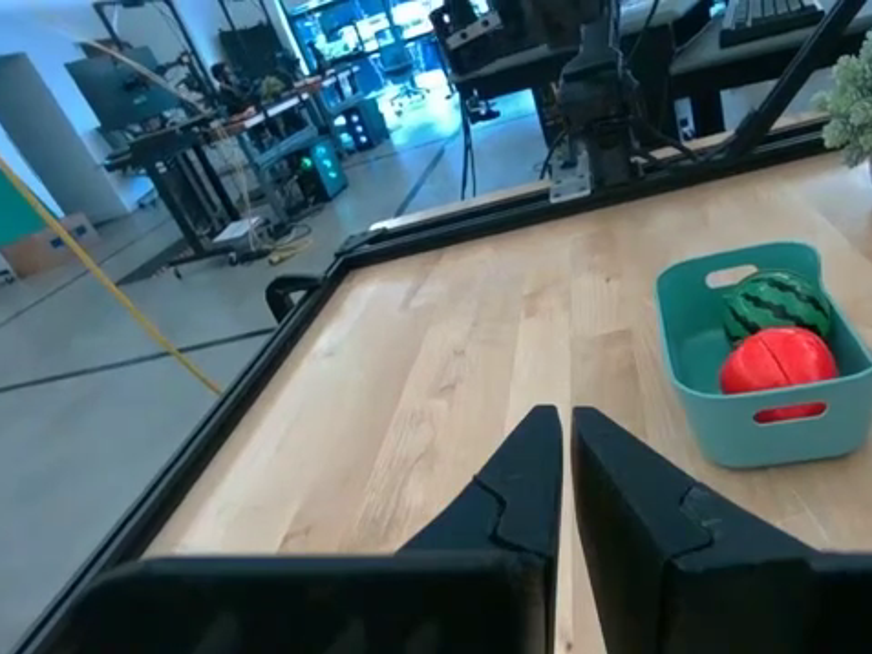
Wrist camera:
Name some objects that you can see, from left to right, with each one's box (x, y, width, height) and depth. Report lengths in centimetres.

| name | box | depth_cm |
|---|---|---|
| cardboard box | [0, 214, 99, 64] | 519.2 |
| black computer monitor | [66, 47, 115, 83] | 355.7 |
| black computer monitor | [218, 22, 73, 58] | 440.7 |
| black computer tower | [303, 137, 44, 64] | 472.3 |
| black computer tower | [336, 97, 53, 55] | 505.6 |
| red toy fruit | [720, 327, 119, 95] | 30.4 |
| green toy watermelon | [724, 270, 108, 73] | 34.1 |

